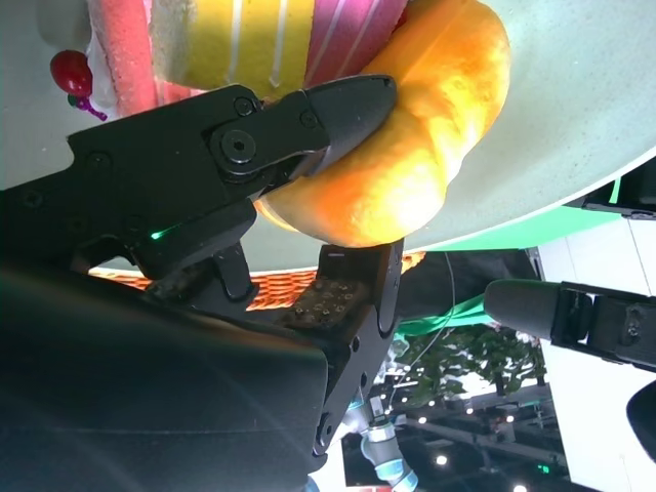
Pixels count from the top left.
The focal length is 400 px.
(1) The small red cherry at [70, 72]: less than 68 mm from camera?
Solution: No.
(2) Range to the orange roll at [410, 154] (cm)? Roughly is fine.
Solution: 10 cm or so.
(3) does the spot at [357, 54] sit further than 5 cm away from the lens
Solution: Yes.
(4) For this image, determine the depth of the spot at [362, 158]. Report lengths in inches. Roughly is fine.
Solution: 4 in from the camera.
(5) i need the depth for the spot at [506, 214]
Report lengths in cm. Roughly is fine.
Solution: Roughly 17 cm.
